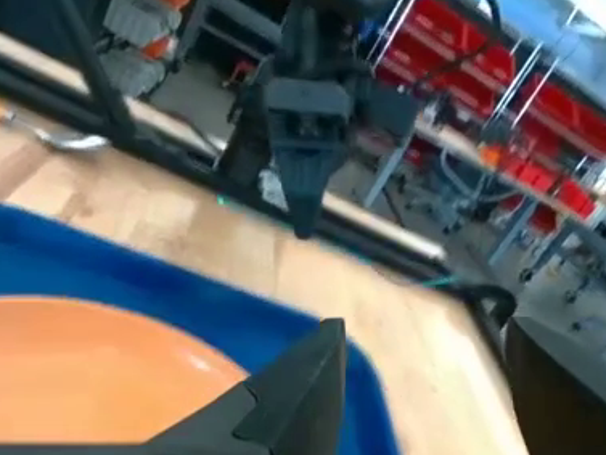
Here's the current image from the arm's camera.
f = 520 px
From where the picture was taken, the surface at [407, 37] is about 3.78 metres away.
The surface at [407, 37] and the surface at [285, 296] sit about 3.67 metres from each other.
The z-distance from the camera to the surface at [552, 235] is 3.77 metres.
